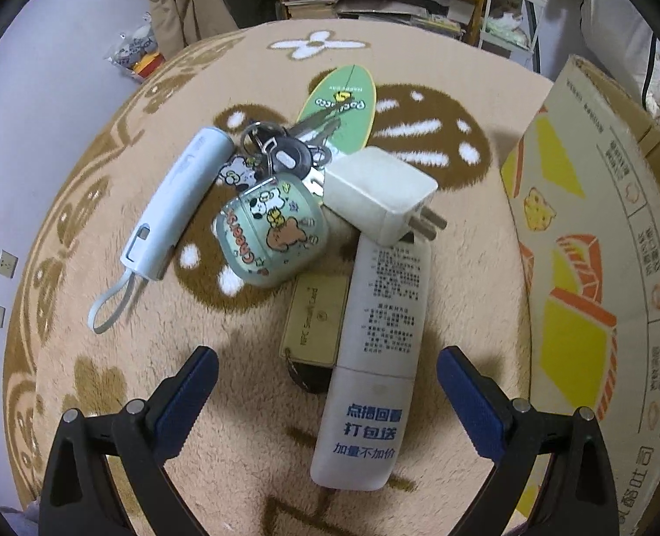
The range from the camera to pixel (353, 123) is 0.17 m.
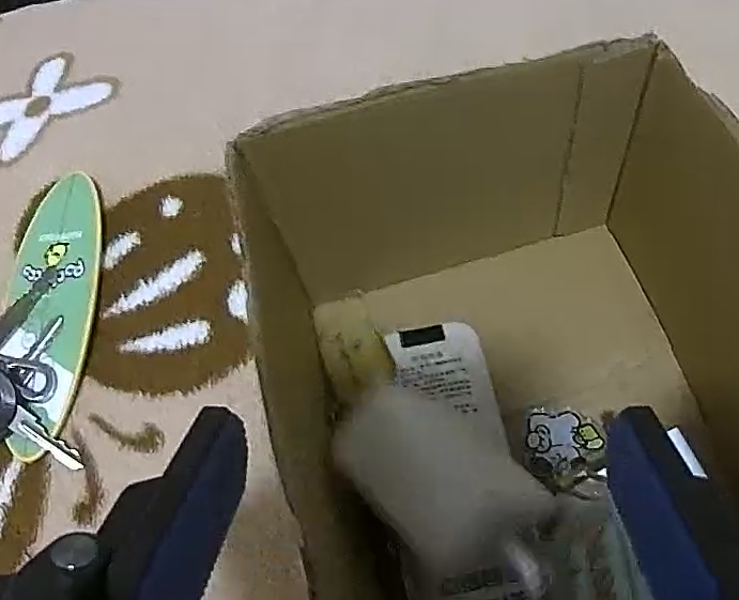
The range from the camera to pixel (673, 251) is 0.23 m.
